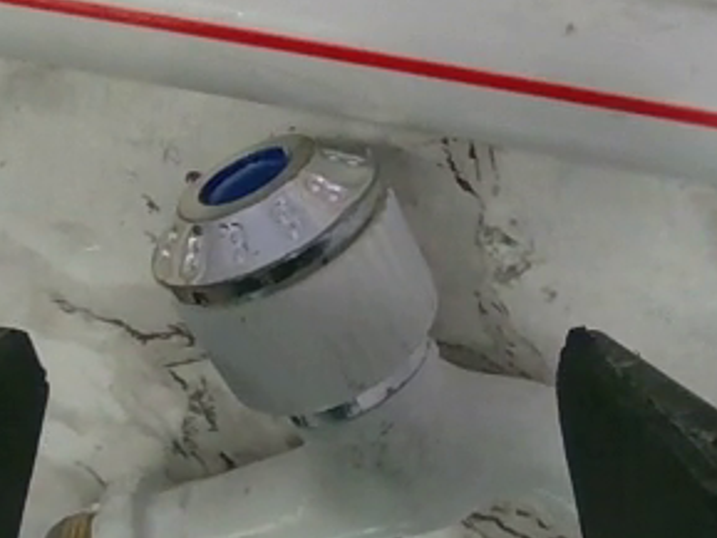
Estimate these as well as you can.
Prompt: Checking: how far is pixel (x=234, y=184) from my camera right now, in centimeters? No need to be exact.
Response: 16 centimeters.

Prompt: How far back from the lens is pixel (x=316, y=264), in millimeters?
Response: The depth is 149 millimeters.

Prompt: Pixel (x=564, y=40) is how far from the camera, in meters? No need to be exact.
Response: Pixel (x=564, y=40) sits about 0.15 meters away.

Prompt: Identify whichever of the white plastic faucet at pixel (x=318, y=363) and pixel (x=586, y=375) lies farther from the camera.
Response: The white plastic faucet at pixel (x=318, y=363), by depth.

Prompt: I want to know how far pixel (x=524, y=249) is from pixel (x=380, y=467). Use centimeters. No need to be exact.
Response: Around 4 centimeters.

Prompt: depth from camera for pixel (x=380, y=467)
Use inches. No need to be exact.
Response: Estimated at 7 inches.

